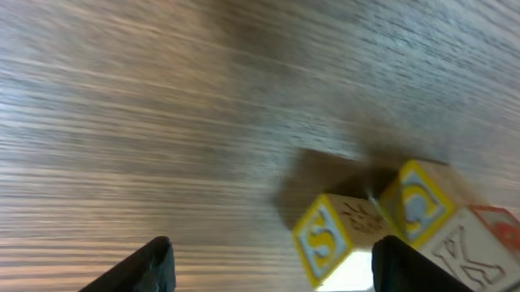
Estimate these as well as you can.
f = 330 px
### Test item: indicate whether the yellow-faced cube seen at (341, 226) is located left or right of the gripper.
From what I can see, right.

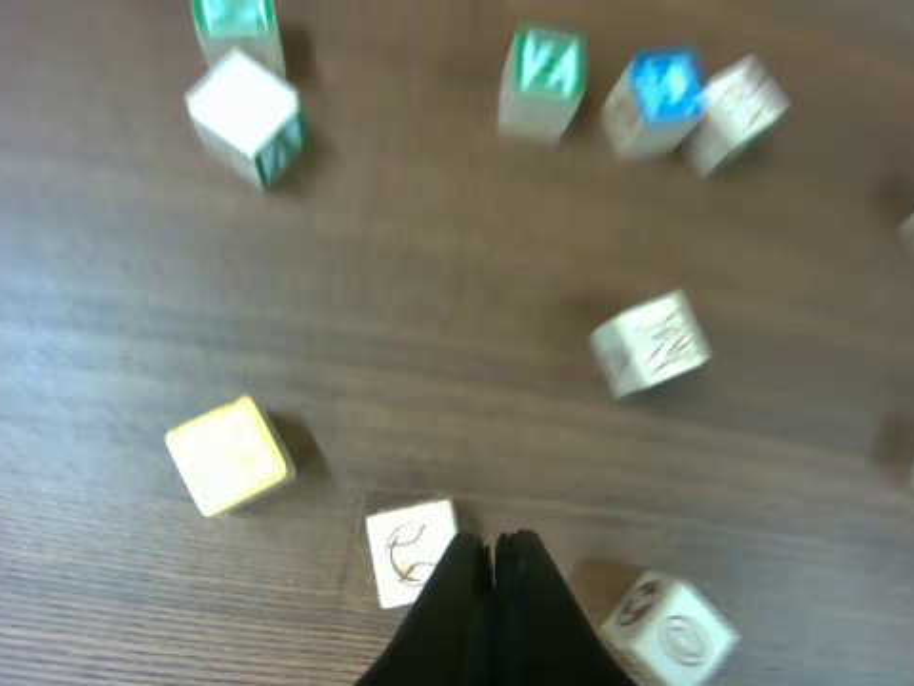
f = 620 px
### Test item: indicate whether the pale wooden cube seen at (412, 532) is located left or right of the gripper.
From what I can see, left.

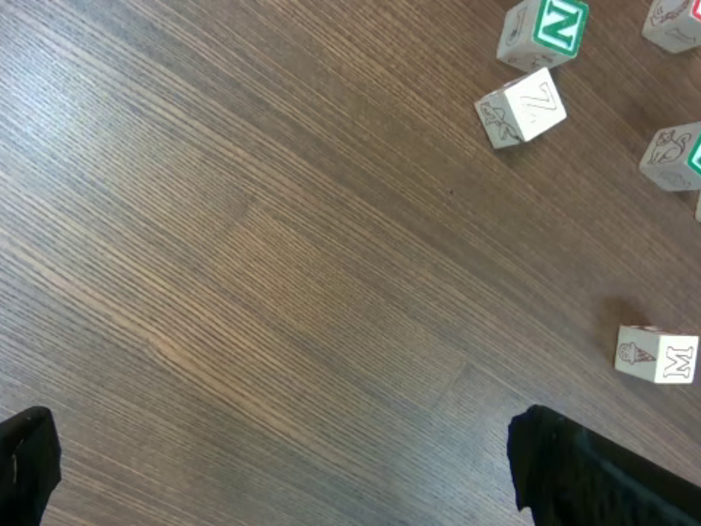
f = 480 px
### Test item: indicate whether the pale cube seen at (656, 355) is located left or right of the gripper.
From what I can see, right.

